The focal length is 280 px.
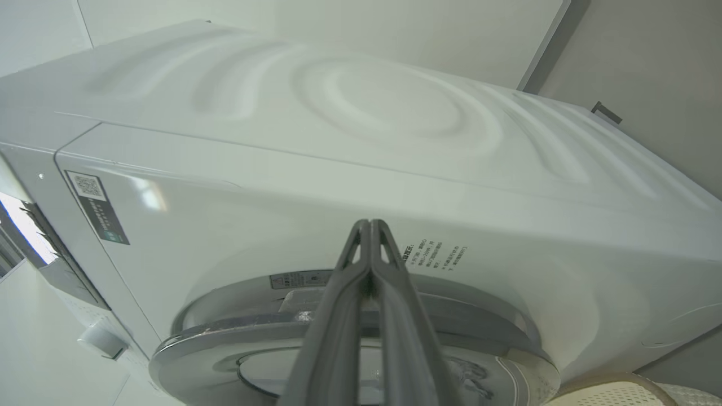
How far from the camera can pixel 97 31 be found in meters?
0.62
